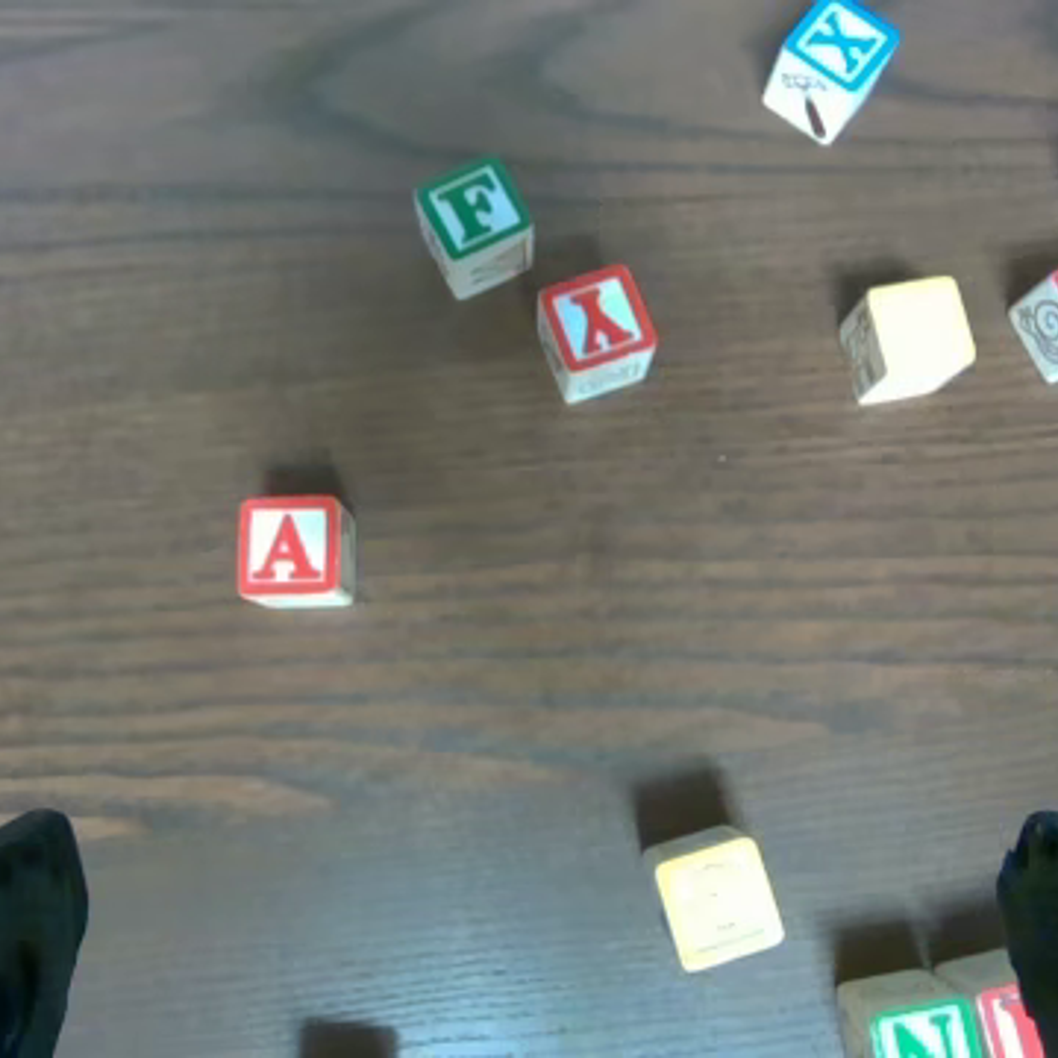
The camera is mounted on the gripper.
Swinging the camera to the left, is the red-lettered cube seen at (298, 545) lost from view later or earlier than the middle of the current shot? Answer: Later.
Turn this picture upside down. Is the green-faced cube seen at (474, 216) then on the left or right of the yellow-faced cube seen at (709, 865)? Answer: Right.
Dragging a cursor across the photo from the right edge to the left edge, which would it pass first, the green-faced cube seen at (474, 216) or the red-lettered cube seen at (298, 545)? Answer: The green-faced cube.
